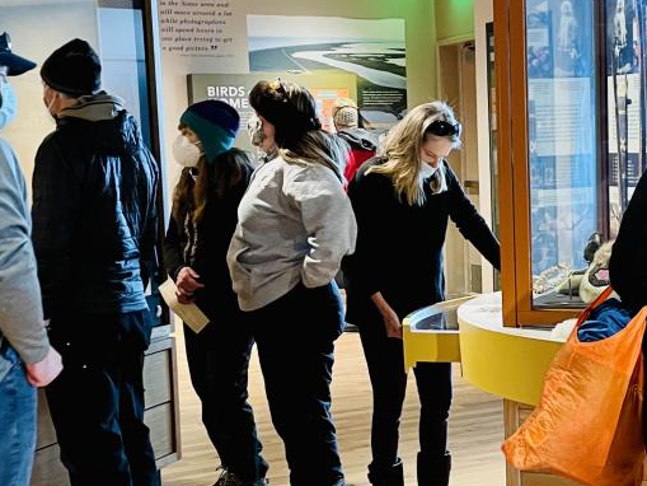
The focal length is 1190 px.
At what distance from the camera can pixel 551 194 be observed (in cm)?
297

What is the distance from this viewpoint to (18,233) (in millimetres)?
2632

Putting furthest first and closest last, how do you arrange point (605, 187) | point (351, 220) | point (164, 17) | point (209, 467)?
point (164, 17), point (209, 467), point (351, 220), point (605, 187)

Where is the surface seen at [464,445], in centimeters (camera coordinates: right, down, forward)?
(62, 89, 520)

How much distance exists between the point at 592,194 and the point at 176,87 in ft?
23.5

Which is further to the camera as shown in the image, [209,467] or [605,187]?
[209,467]

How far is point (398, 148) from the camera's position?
3748mm

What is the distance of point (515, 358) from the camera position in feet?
9.03

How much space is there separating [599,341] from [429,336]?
916 mm

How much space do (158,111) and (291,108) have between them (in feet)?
4.08

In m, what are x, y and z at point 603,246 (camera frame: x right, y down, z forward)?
(0.71, 0.01, 2.96)

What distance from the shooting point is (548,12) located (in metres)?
2.96

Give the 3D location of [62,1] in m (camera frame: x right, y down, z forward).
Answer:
(-0.94, -0.88, 4.55)

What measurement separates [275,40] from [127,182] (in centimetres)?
637

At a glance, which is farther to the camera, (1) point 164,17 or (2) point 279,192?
(1) point 164,17

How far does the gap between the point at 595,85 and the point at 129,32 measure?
7.54 ft

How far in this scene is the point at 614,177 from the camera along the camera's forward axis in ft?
9.62

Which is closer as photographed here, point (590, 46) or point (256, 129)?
point (590, 46)

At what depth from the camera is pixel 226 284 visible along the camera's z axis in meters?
4.24

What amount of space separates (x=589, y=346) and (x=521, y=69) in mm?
892

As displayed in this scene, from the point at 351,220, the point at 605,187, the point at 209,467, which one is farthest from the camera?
the point at 209,467

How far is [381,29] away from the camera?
10.2m

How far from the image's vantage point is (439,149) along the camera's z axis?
147 inches
